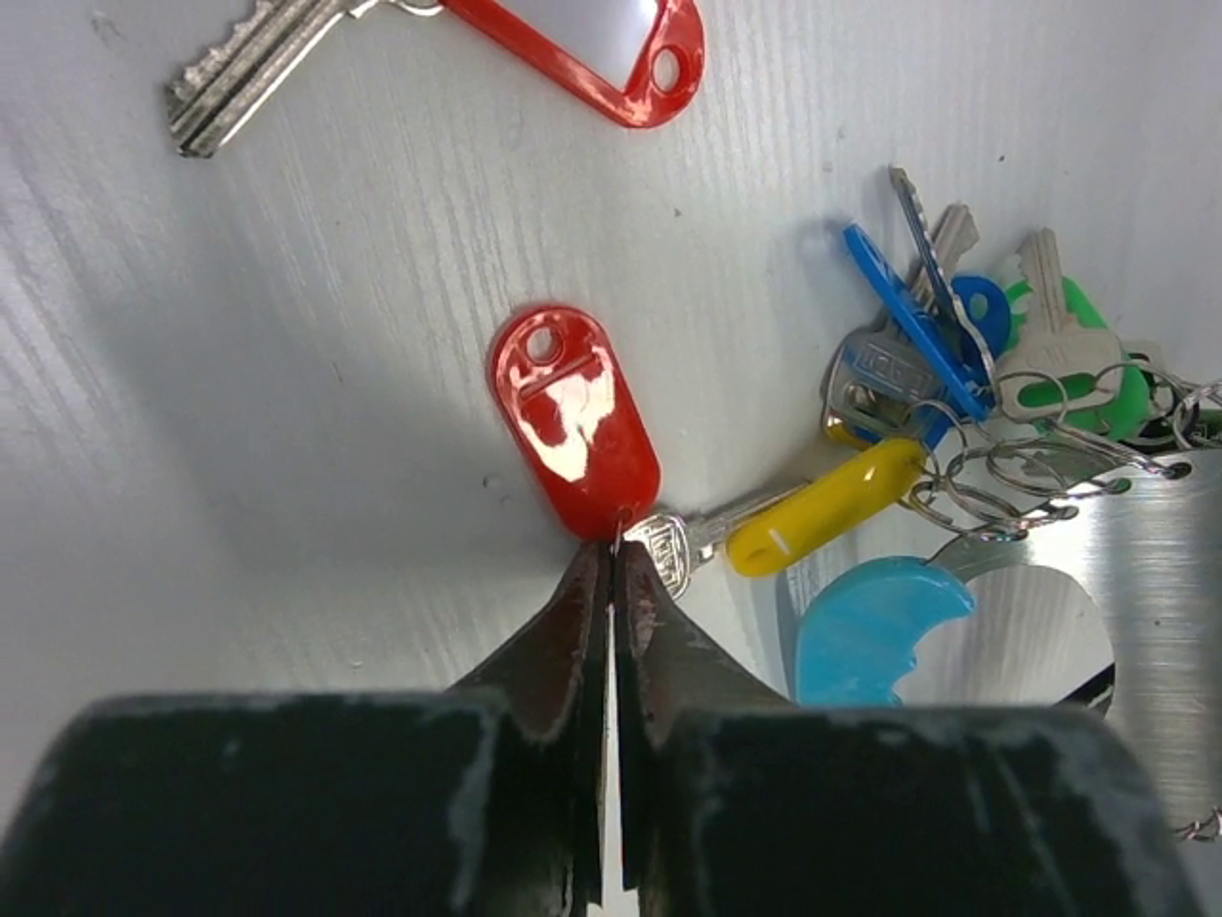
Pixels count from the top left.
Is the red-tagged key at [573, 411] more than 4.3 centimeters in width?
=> No
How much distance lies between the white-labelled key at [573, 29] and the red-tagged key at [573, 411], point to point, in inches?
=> About 2.3 inches
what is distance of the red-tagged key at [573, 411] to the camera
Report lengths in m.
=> About 0.131 meters
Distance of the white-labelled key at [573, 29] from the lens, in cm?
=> About 10.8 centimeters
